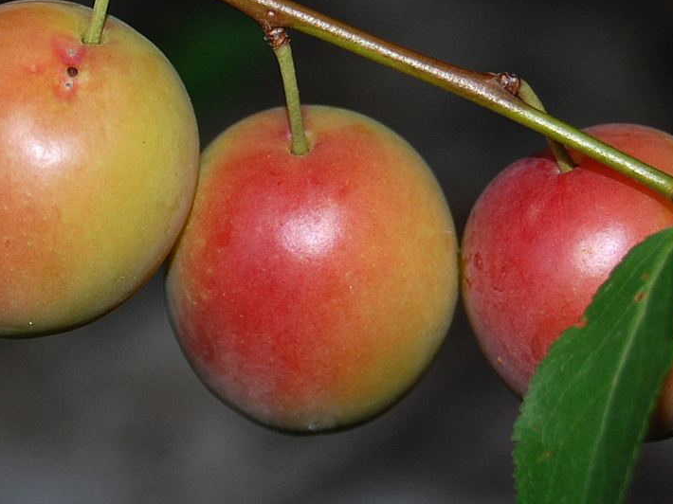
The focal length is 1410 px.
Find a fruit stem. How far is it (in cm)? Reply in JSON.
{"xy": [289, 88], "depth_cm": 15.9}
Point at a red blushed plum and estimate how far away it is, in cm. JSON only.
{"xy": [40, 168], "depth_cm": 14.3}
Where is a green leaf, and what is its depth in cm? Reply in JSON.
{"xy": [595, 414], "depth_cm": 13.5}
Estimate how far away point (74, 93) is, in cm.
14.5
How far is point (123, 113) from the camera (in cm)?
14.7
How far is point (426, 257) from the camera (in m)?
0.164
